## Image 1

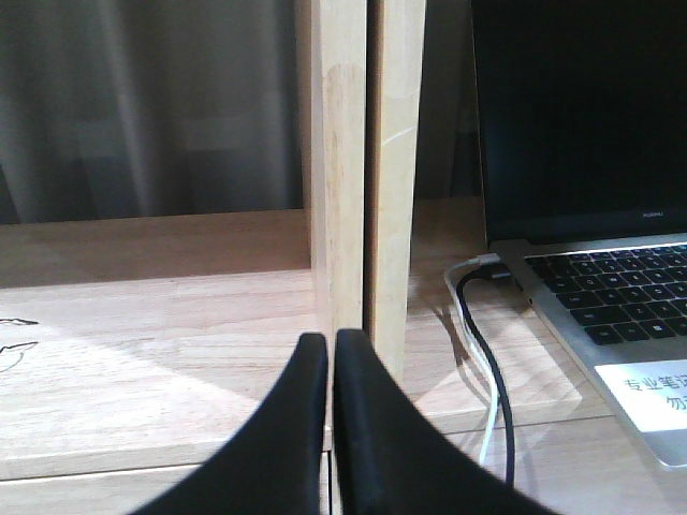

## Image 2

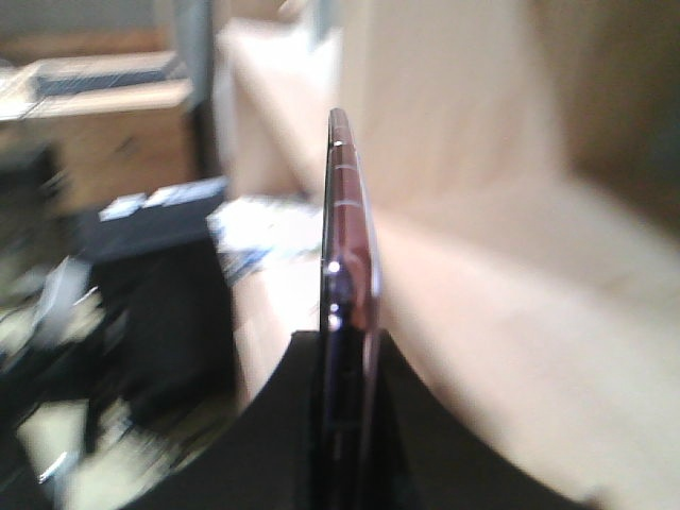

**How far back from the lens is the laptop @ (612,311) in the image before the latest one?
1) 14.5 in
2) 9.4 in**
1)

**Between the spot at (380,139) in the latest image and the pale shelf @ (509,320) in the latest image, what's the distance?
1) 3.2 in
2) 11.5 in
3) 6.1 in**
3)

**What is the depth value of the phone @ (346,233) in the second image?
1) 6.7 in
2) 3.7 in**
2)

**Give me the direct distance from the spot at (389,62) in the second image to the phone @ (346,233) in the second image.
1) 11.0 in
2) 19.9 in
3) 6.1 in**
1)

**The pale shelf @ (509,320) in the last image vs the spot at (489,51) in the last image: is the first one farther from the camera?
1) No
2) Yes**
1)

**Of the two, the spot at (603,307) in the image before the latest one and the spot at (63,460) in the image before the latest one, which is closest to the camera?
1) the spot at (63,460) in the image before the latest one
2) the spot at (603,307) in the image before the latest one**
1)

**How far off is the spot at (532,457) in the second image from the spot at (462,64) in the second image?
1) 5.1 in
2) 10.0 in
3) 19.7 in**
2)

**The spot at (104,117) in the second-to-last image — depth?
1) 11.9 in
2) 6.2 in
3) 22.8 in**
3)

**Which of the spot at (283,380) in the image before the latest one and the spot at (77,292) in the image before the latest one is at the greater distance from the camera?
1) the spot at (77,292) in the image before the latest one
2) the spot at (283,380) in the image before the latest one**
1)

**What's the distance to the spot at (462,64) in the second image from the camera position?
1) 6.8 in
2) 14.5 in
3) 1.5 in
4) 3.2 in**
2)

